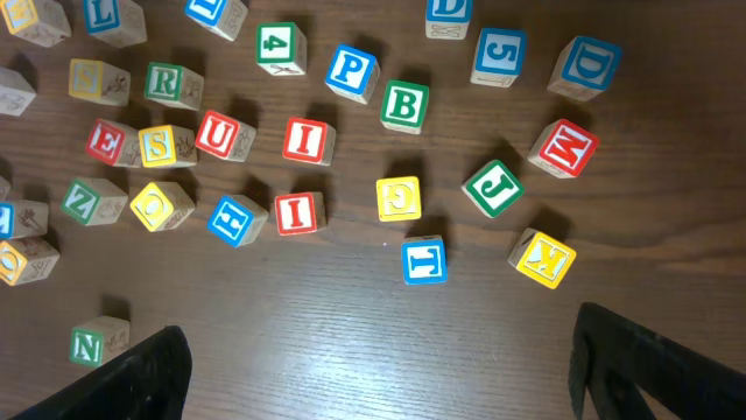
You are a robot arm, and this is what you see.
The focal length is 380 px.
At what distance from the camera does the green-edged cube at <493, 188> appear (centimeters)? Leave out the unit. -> 25.9
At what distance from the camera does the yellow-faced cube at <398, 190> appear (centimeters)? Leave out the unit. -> 27.0
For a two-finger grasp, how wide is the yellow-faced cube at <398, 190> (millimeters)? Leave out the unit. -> 30
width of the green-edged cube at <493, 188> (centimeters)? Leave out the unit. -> 3.1
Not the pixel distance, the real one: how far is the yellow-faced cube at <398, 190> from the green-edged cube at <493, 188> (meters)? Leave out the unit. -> 0.066
